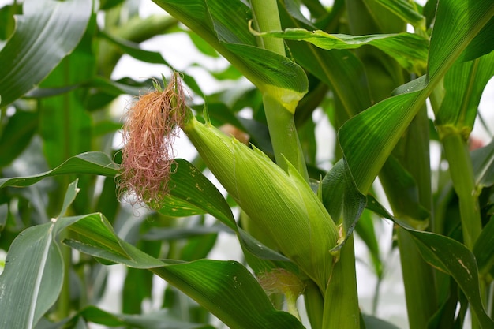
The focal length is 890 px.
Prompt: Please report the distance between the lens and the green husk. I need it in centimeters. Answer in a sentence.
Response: I'd say 81.1 cm.

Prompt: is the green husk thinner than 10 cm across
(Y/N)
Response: Y

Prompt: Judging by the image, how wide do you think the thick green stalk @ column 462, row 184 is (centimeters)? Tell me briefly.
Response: Looks like 2.4 cm.

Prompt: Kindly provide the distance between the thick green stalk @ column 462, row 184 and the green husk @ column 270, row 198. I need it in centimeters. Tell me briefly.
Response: Looks like 30.4 cm.

